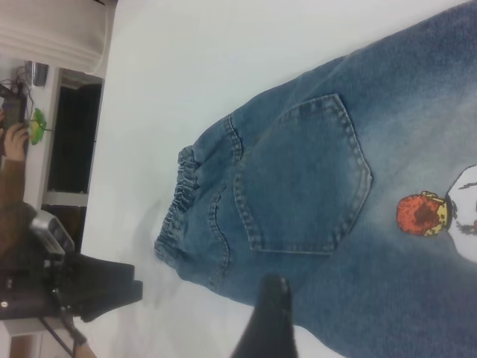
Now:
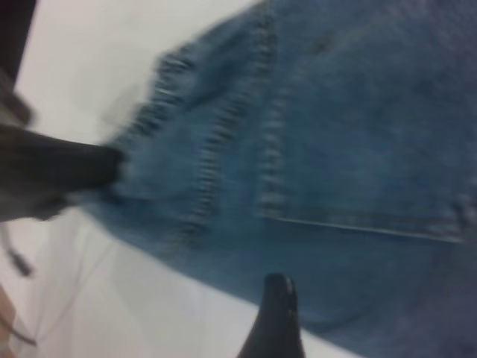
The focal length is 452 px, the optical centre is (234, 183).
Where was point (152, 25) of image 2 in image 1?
[177, 141]
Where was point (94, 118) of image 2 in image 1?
[145, 210]
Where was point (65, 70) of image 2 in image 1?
[123, 176]
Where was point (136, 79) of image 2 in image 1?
[171, 180]
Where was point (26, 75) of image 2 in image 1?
[96, 181]
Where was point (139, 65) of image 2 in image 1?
[171, 169]
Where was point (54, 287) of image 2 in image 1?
[129, 343]
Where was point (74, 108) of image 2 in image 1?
[131, 204]
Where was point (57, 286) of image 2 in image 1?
[130, 342]
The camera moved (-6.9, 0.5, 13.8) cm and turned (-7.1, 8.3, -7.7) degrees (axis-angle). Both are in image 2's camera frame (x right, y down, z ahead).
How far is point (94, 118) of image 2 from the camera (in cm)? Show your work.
In image 1: (145, 210)
Lens distortion: small
Without the rotation = (145, 210) rotated by (7.1, -8.3, 7.7) degrees = (75, 137)
Parallax in x = 75 − 94 = -19 px
Pixels from centre = 75 − 234 = -159 px
Depth = (focal length × move right − pixels from centre × move ahead) ÷ parallax = (452 × (-6.9) − (-159) × 13.8) ÷ (-19) = (-3118.8 − (-2194.2)) ÷ (-19) = -924.6 ÷ (-19) = 48.7 cm
